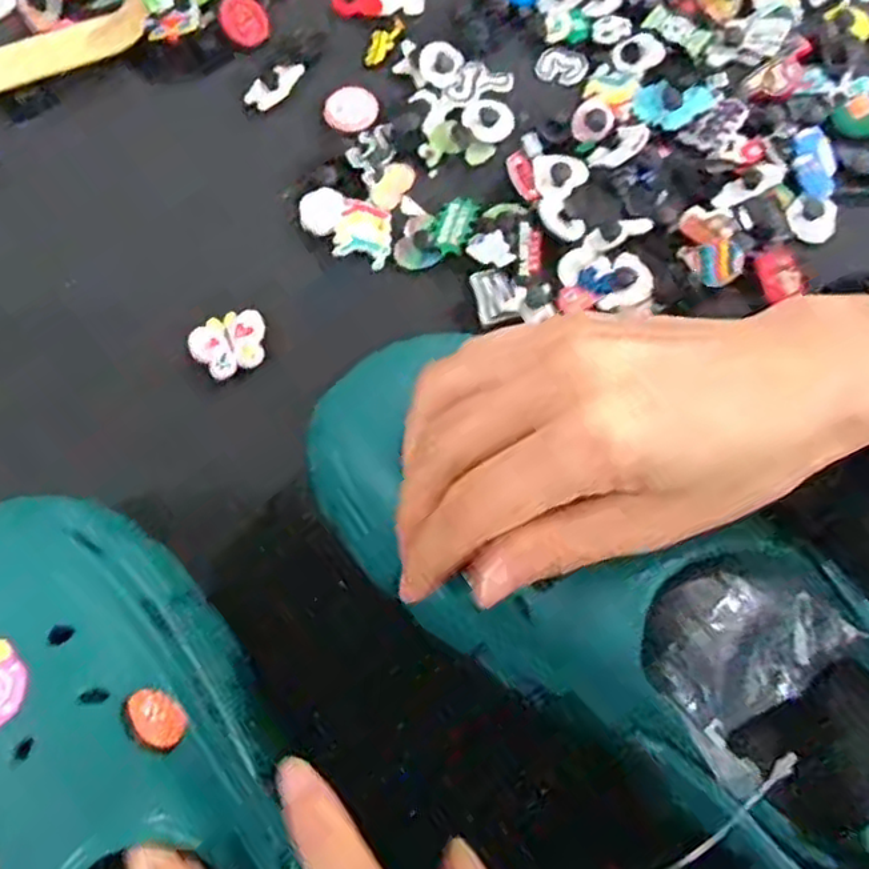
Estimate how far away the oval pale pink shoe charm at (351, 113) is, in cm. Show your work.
Opposite edges: (322, 110), (379, 110)
Real size ~ 3.0 cm
Apparent size = 379 - 322 = 57 px
Focal length ~ 810 px
Depth = focal length * real size / apparent size = 810 * 3.0 / 57 = 42.6 cm
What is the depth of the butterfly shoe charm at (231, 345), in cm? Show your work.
Opposite edges: (186, 345), (264, 345)
Real size ~ 3.7 cm
Apparent size = 264 - 186 = 78 px
Depth = focal length * real size / apparent size = 810 * 3.7 / 78 = 38.4 cm
